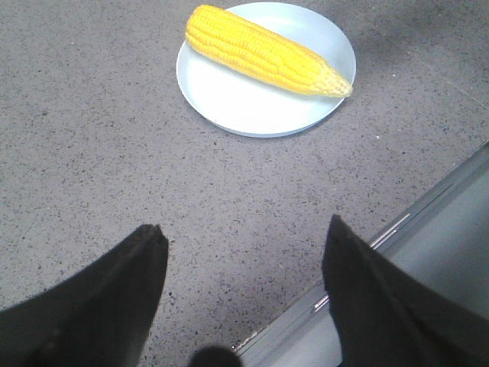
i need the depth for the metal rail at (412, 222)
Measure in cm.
31.3
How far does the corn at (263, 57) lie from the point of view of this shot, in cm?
35.7
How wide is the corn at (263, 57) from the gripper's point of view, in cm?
4.8
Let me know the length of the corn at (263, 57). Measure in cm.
17.8
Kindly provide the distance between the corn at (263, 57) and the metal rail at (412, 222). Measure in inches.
7.8
